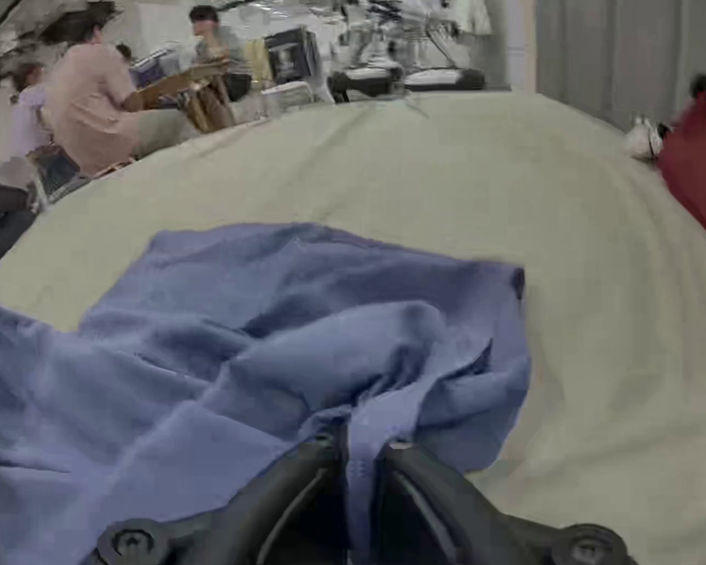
> Please tell me the depth of the point at (119, 237) as seen from the camera. No need to be exact.
approx. 0.38 m
> Need depth of the point at (356, 57) from the camera. No need to be exact.
approx. 2.85 m
> I'd like the distance from the camera to the point at (137, 427). No need to be exact.
approx. 0.13 m
